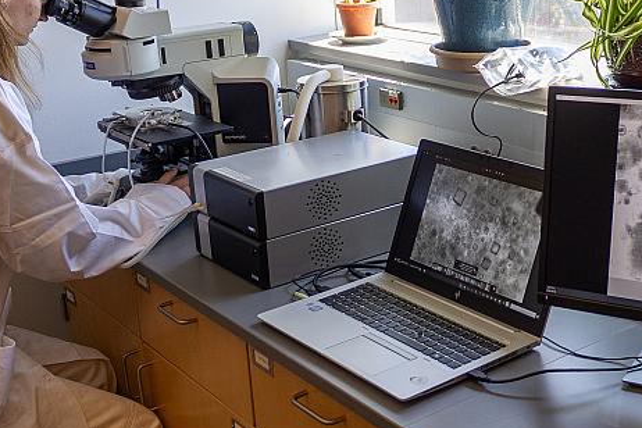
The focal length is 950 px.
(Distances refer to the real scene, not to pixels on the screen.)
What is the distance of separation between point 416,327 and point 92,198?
36.4 inches

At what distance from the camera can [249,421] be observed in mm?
1827

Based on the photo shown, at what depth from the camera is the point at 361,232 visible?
6.38 feet

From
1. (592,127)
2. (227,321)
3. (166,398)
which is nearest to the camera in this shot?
(592,127)

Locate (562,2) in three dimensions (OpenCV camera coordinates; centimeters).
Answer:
(58, -51, 228)

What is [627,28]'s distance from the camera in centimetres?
165

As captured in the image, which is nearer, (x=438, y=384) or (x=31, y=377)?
(x=438, y=384)

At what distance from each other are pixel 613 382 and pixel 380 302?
0.46 metres

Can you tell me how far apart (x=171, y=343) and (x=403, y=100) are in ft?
2.73

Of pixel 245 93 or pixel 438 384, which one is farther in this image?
pixel 245 93

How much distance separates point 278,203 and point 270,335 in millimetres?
286

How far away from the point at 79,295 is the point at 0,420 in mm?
606

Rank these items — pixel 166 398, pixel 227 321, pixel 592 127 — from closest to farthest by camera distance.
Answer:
pixel 592 127
pixel 227 321
pixel 166 398

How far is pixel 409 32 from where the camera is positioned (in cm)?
281

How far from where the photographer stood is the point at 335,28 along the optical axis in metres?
2.94

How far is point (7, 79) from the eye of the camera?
1945mm

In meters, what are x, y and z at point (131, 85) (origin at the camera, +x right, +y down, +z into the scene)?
(-0.43, -0.29, 2.20)

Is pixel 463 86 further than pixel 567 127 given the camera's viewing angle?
Yes

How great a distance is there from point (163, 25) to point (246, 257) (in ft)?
2.04

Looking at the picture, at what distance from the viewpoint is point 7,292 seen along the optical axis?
198cm

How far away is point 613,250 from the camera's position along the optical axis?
1.41m

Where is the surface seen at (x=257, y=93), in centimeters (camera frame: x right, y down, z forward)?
(-15, -28, 226)

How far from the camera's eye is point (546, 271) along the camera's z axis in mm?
1462
